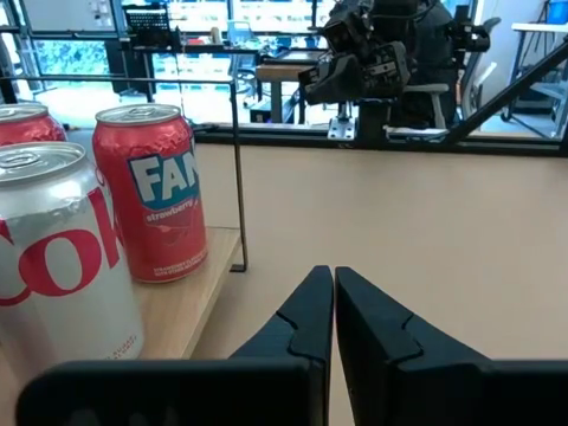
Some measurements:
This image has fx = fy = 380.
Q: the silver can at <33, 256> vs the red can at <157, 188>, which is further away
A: The red can
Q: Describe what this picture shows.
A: A black gripper points over a beige tabletop, with soda cans on a wooden board at the left and robotic equipment, chairs and bright windows in the background.
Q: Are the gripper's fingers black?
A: Yes, they are black.
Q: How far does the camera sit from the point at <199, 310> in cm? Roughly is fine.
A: 27 cm
